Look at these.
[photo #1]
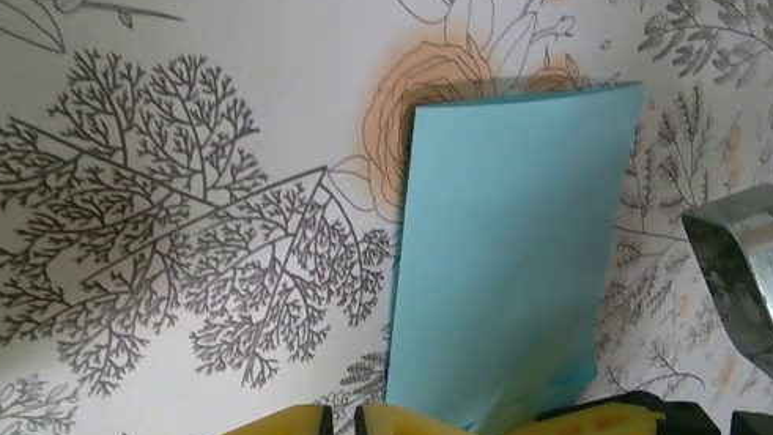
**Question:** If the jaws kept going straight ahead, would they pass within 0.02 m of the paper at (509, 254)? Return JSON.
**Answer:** {"answer": false}

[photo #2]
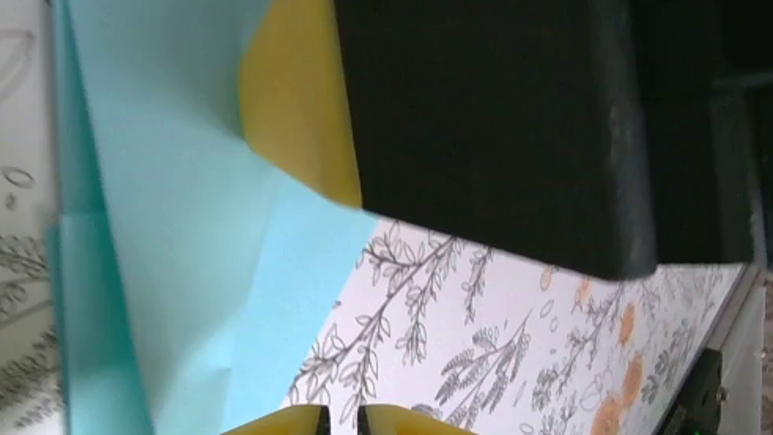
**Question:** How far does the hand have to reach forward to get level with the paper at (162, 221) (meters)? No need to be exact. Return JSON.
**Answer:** {"answer_m": 0.03}

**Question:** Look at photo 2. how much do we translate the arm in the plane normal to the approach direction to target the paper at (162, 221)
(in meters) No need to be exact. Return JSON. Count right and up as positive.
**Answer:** {"right_m": -0.03, "up_m": 0.02}

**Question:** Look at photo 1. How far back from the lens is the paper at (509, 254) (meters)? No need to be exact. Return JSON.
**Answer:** {"answer_m": 0.17}

